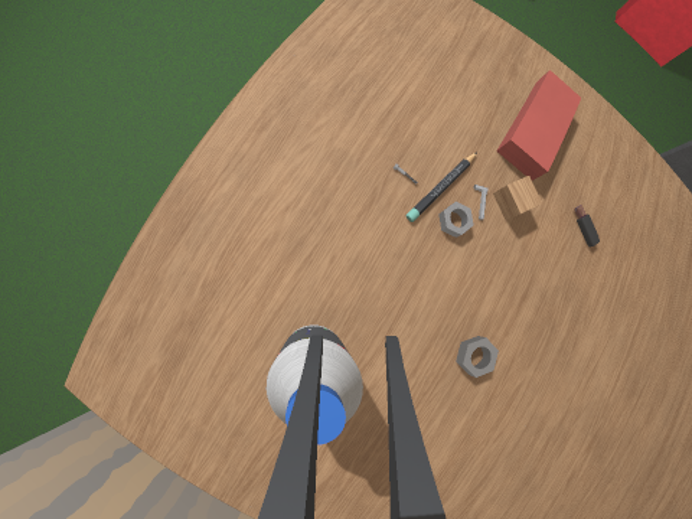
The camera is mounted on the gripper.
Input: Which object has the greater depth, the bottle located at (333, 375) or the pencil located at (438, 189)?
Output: The pencil.
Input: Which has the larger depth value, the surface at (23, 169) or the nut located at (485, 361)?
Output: The surface at (23, 169).
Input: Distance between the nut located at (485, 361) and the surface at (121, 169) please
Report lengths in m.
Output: Roughly 1.486 meters.
